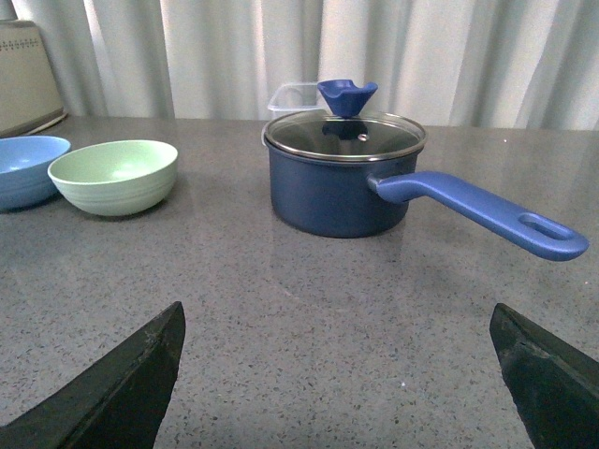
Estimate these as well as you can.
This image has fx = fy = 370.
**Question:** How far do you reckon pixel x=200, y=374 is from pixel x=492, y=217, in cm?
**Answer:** 21.3

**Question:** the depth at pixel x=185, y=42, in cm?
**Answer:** 71.8

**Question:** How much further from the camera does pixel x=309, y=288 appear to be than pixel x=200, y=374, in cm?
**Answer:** 7.5

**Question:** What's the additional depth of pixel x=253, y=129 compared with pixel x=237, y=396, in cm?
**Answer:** 50.6

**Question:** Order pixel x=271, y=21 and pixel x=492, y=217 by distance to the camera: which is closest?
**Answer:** pixel x=492, y=217

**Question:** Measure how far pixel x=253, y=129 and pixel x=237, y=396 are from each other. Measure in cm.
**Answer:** 59.1

